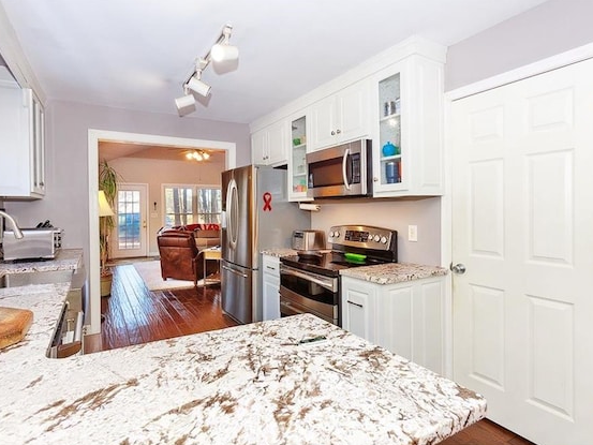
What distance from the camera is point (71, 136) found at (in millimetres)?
3204

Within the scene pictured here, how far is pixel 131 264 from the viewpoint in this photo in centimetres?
757

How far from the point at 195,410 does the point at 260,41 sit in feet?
7.04

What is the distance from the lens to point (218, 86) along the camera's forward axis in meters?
2.87

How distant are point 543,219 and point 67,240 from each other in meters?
3.83

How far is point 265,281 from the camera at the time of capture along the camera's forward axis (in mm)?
3302

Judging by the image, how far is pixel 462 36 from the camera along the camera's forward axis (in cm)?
217

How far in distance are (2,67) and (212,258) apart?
147 inches

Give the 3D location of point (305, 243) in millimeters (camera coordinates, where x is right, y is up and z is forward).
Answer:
(80, -214, 3340)

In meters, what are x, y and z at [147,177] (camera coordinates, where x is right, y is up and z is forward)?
(-3.95, 1.19, 8.64)

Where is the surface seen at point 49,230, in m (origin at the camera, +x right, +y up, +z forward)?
(-1.91, -0.06, 2.49)

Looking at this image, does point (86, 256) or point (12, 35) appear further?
point (86, 256)

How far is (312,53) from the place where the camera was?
2.33m

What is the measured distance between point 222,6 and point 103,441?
1960 mm

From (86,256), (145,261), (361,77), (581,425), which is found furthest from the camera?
(145,261)

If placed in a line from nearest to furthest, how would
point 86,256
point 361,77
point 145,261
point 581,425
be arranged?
1. point 581,425
2. point 361,77
3. point 86,256
4. point 145,261

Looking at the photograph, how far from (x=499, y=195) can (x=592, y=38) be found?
0.84m

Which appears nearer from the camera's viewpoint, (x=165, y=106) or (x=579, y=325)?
(x=579, y=325)

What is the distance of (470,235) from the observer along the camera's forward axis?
2.20 metres

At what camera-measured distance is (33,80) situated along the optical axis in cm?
254

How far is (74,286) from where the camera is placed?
7.26 feet

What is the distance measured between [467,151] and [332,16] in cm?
117

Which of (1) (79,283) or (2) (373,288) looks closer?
(2) (373,288)
